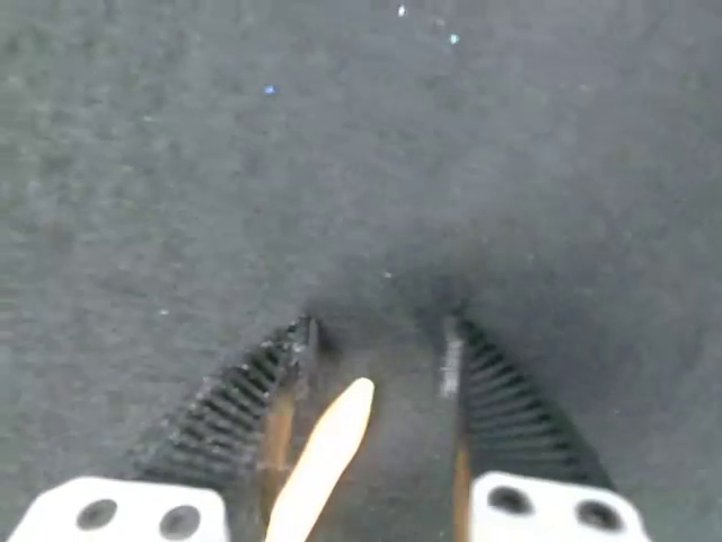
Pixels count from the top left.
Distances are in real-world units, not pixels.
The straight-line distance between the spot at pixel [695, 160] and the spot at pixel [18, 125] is fourteen centimetres.
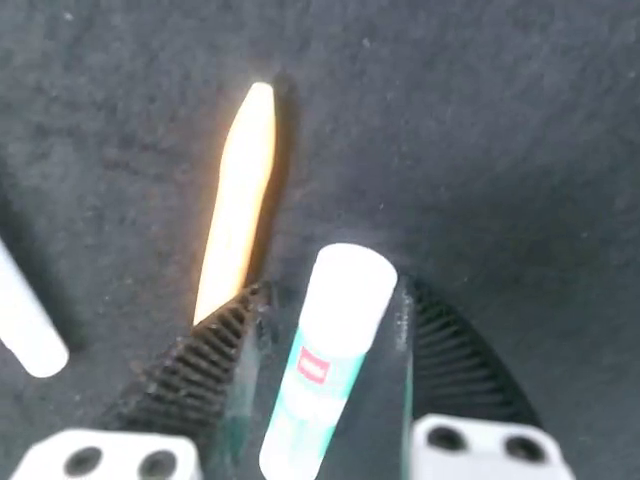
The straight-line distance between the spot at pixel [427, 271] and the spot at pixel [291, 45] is six centimetres.
